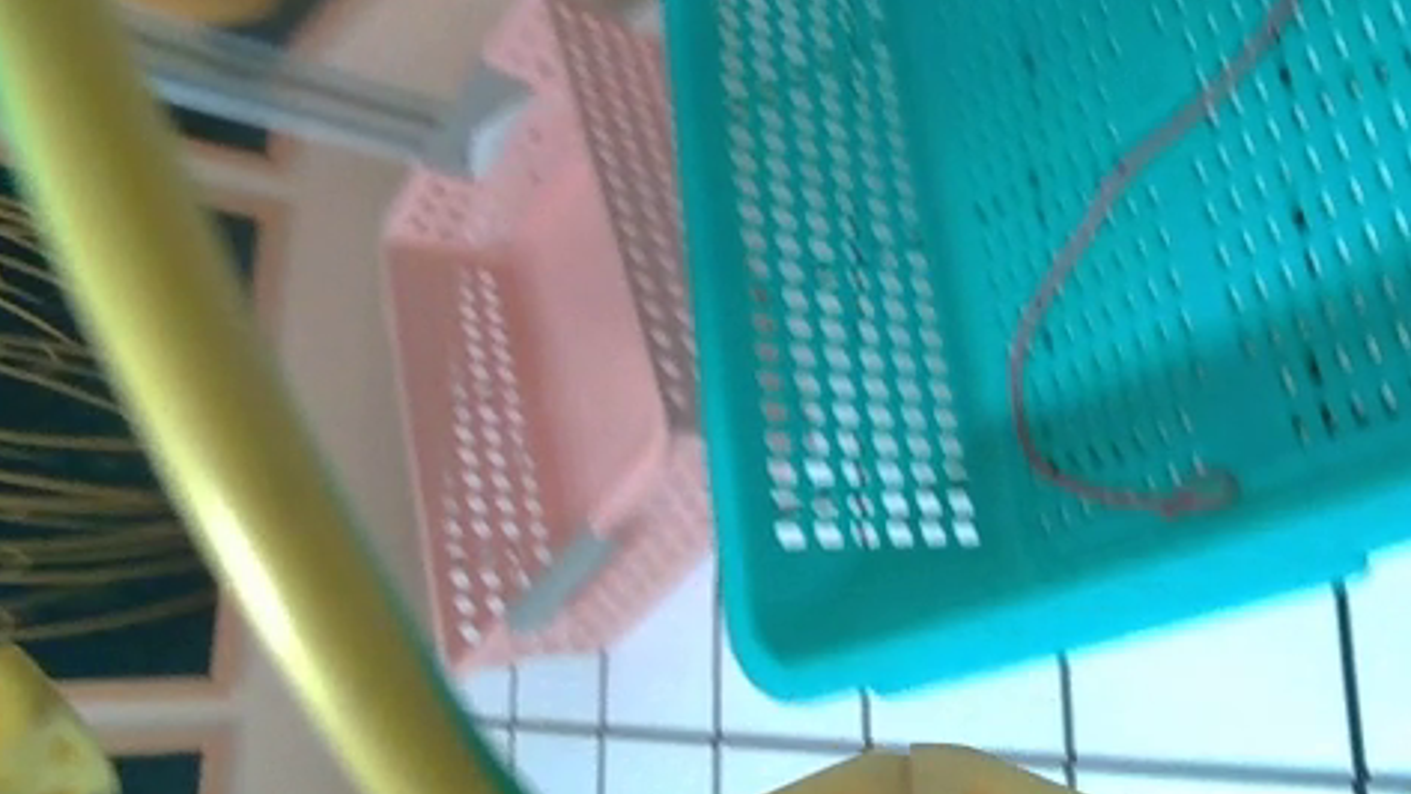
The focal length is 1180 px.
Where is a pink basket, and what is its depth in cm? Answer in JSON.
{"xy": [538, 279], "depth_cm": 70.9}
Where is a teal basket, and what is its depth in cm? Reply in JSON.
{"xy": [1367, 299], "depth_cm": 33.5}
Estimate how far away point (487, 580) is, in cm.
59.5
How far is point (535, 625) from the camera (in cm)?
51.8
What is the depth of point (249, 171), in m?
0.806
